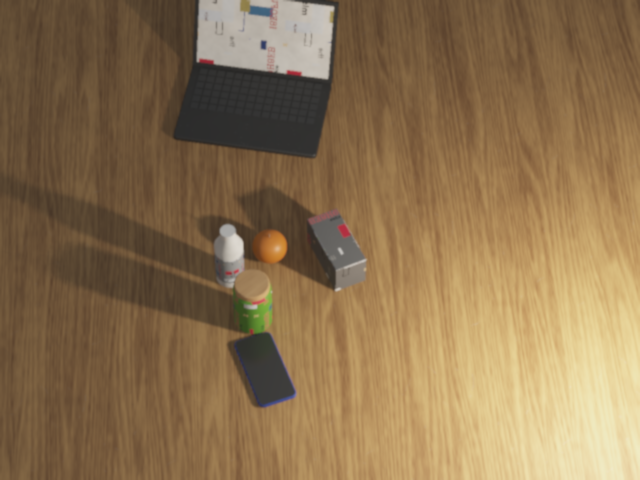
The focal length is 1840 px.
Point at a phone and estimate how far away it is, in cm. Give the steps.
Position in the image: (265, 369)
Opposite edges: (247, 377), (283, 362)
Span in the image = sqrt((283 - 247)**2 + (377 - 362)**2) = 39 px
Physical span ~ 7.5 cm
Depth = focal length * physical span / span in the image = 1840 * 7.5 / 39 = 353.8 cm
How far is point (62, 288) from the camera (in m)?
3.608
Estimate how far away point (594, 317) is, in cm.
357.4
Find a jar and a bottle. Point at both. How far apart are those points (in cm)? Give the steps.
Jar: pixel (252, 301), depth ~ 345.6 cm
Bottle: pixel (228, 256), depth ~ 352.6 cm
Difference in the image plane ~ 9.7 cm
Depth difference = 352.6 - 345.6 = 7.0 cm
Total distance = sqrt(difference in the image plane**2 + depth difference**2) = sqrt(9.7**2 + 7.0**2) = 12.0 cm
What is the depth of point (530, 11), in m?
4.044
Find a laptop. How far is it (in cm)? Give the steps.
Position in the image: (260, 75)
Opposite edges: (193, 62), (331, 81)
Span in the image = sqrt((331 - 193)**2 + (81 - 62)**2) = 139 px
Physical span ~ 29.8 cm
Depth = focal length * physical span / span in the image = 1840 * 29.8 / 139 = 394.5 cm
